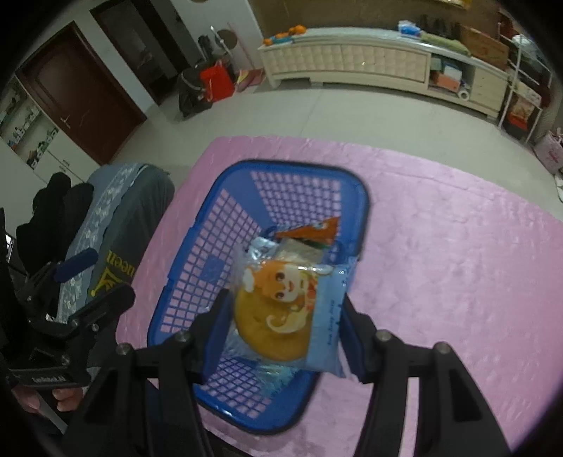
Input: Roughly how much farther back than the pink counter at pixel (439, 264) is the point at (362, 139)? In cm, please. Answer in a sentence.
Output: The point at (362, 139) is farther by 67.9cm.
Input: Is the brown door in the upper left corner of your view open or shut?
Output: The brown door is shut.
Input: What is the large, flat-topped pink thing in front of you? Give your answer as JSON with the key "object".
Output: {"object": "table"}
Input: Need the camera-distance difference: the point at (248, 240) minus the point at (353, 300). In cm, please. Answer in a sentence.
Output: I'd say 6.2cm.
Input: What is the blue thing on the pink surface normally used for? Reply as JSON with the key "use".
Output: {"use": "holding and carrying items"}
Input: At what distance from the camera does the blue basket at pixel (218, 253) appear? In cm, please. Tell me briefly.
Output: Maybe 25.8cm.
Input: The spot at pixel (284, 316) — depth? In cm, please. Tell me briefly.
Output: 9.0cm from the camera.
